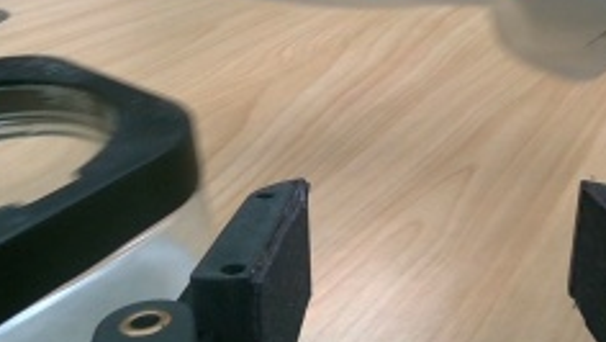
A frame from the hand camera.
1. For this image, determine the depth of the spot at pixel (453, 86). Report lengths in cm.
About 31.7cm.
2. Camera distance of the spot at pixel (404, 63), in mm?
About 348mm.
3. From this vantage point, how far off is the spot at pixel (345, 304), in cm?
About 18.6cm.
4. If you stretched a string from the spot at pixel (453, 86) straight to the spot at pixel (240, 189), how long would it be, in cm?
About 14.6cm.
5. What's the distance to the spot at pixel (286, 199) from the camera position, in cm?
About 9.5cm.
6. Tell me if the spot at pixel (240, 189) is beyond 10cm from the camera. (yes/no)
Yes.
